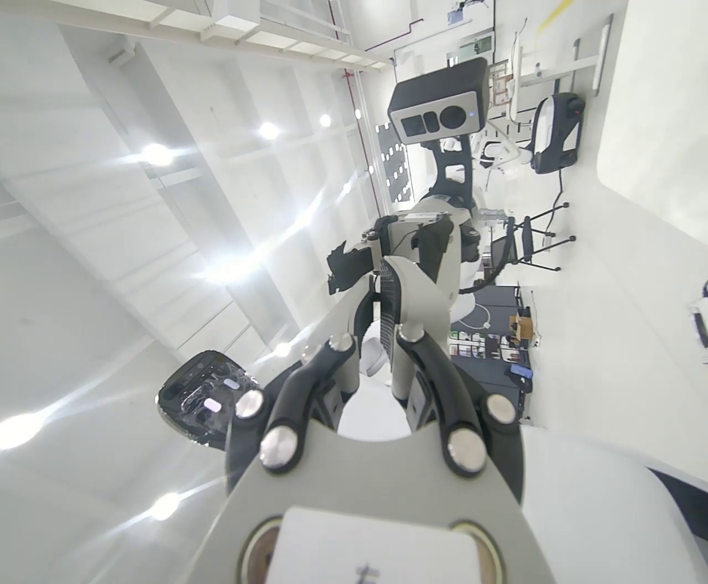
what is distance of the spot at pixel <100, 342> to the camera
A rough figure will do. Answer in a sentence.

That's 2.4 m.

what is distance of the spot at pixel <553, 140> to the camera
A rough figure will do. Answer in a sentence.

That's 2.4 m.

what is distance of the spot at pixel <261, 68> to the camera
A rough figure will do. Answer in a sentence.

That's 3.7 m.

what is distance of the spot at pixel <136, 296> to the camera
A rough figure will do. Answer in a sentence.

That's 2.6 m.

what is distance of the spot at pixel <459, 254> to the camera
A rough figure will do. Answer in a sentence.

That's 0.2 m.

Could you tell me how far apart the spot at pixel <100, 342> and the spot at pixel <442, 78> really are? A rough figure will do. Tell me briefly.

About 3.6 m apart.

